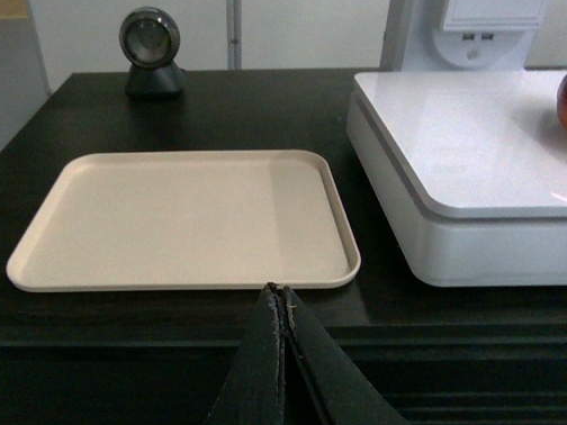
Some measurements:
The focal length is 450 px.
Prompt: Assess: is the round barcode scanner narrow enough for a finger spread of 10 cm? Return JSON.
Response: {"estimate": true}

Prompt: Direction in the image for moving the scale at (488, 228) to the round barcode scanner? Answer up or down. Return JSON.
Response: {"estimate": "up"}

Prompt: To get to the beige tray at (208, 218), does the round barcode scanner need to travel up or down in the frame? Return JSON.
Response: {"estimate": "down"}

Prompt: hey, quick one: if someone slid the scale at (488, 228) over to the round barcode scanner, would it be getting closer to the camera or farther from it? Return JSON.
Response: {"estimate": "farther"}

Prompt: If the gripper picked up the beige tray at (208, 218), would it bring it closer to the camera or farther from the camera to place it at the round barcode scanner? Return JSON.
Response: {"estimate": "farther"}

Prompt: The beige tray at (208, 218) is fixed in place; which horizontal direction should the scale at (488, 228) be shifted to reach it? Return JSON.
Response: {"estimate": "left"}

